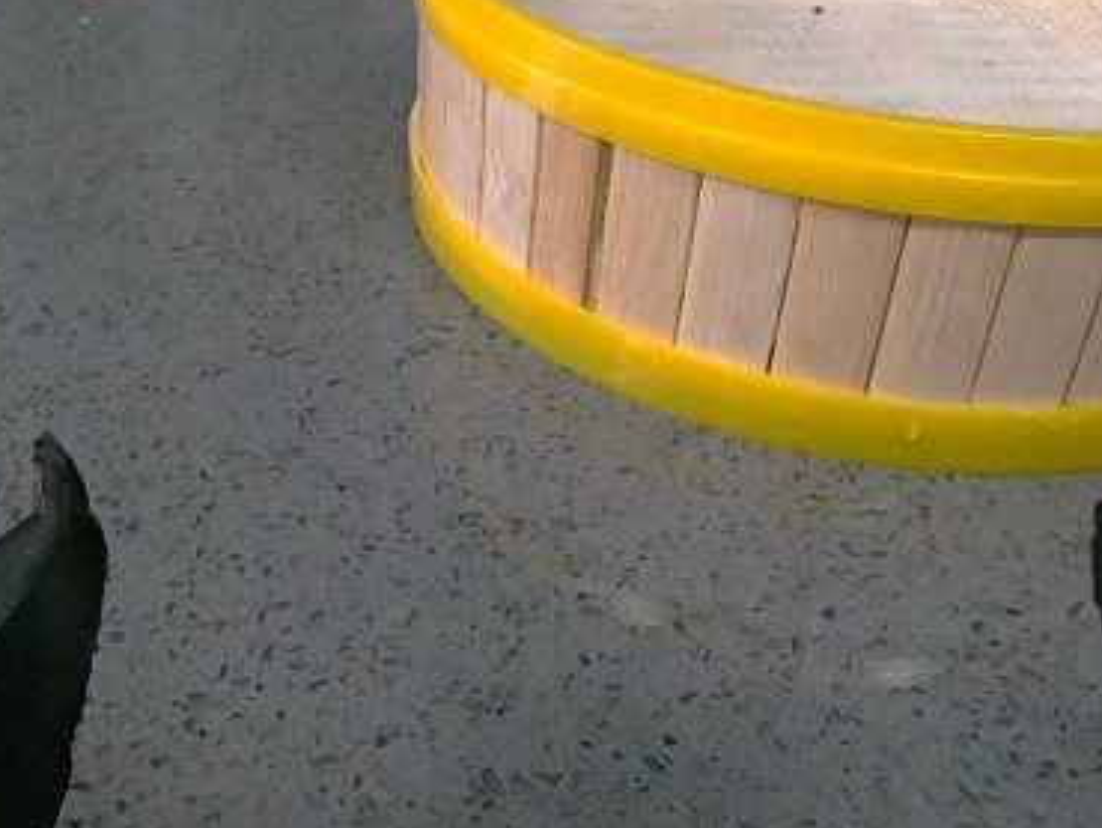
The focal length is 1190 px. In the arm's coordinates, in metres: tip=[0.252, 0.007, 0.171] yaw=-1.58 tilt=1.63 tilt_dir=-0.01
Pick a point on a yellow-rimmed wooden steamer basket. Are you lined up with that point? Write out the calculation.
Yellow-rimmed wooden steamer basket: pixel (909, 290)
Going straight down, the gripper lands: below the picture
Offset right in the picture: about 0.064 m
Offset up in the picture: about 0.098 m
Picture right, in the arm's axes = (cos(yaw), sin(yaw)) = (cos(-1.58), sin(-1.58)) = (-0.009, -1.000)
Picture up, in the arm's axes = (-sin(yaw), cos(yaw)) = (1.000, -0.009)
Move = offset right * picture right + offset up * picture up = 0.064 * (-0.009, -1.000) + 0.098 * (1.000, -0.009) = (0.097, -0.065) m
New position = tip + move = (0.252, 0.007) + (0.097, -0.065) = (0.349, -0.058) m
Distance to move = sqrt(0.097^2 + (-0.065)^2) = 0.117 m
Lined up (within 0.02 m)? 0.117 >= 0.02, so no
